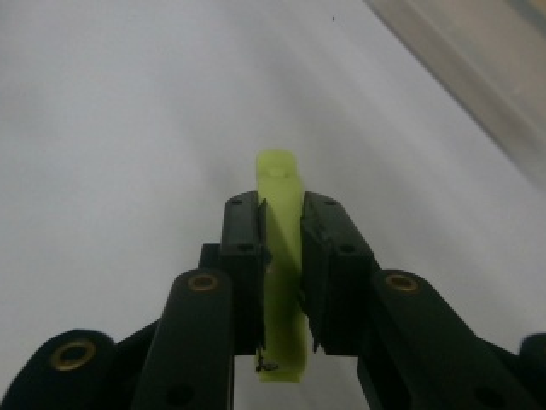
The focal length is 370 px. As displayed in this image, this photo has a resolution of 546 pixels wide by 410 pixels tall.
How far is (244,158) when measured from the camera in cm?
15.0

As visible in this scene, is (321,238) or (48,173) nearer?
(321,238)

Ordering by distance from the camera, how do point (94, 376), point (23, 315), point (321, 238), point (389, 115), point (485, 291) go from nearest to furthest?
point (94, 376) → point (321, 238) → point (23, 315) → point (485, 291) → point (389, 115)

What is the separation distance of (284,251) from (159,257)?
6.3 cm

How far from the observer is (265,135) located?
6.09 inches

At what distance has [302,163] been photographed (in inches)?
6.00

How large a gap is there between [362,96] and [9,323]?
0.537 ft

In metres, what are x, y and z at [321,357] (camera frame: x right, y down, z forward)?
(0.016, 0.051, 0.126)

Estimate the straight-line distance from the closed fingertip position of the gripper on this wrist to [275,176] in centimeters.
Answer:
2.5

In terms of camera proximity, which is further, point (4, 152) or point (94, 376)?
point (4, 152)

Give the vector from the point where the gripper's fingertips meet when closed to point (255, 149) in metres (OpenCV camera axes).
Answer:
(-0.007, -0.029, 0.039)

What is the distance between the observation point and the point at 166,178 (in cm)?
14.3

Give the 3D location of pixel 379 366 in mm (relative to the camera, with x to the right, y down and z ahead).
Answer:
(19, 30, 70)

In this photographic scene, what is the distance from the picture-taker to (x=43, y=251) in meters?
0.13

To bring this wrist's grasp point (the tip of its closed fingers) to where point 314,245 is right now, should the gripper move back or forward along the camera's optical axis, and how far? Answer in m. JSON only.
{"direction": "back", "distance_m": 0.032}

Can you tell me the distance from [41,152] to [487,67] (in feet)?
0.66

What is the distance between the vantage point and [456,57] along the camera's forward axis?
0.18 m

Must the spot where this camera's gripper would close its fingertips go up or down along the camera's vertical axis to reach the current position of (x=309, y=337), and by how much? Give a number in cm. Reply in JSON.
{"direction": "down", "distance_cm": 2.4}

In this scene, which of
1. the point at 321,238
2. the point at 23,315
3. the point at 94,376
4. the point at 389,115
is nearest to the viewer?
the point at 94,376

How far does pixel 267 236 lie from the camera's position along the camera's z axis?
8.7 cm

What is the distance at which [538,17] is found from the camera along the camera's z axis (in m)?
0.20

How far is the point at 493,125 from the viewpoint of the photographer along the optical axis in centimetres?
17.0

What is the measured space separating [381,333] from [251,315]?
0.03m

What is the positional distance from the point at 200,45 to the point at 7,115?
3.45 inches

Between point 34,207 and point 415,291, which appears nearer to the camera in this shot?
point 415,291

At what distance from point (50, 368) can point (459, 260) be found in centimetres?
13.9

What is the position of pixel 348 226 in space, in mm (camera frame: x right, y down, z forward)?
(17, 5, 85)
